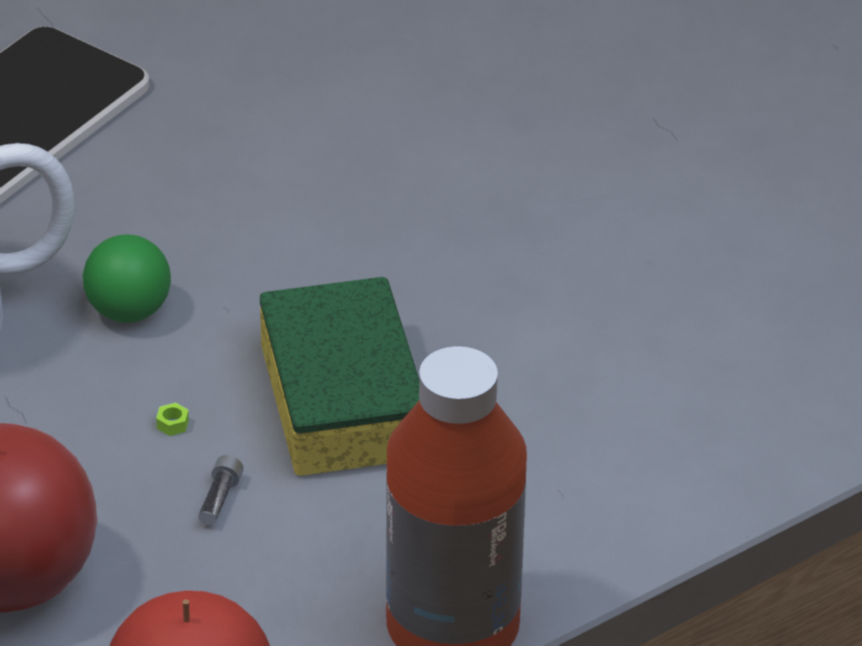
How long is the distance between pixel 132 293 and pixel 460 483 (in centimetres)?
25.6

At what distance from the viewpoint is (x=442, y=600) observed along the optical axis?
131.4 centimetres

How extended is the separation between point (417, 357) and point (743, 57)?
280 mm

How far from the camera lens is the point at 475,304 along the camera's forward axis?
1.511 m

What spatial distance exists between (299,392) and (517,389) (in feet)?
0.353

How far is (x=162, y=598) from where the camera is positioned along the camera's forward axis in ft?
4.228

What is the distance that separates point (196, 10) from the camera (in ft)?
5.516

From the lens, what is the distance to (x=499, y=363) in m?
1.480

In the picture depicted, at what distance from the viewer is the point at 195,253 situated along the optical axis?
1.536 meters

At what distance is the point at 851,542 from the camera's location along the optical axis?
240.7cm

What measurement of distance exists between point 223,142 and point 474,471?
37.4 centimetres

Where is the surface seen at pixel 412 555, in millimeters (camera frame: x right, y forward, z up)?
(-7, 1305, -92)

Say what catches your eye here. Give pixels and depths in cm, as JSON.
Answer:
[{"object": "nut", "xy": [172, 414], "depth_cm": 144.9}, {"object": "bolt", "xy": [220, 487], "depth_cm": 140.5}]

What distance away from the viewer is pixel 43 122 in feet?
5.237

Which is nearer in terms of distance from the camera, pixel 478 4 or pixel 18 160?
pixel 18 160

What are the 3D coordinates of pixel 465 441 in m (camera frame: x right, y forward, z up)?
(0.013, 1.272, -0.046)

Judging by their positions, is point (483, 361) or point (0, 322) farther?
point (0, 322)

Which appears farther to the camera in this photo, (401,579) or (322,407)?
(322,407)
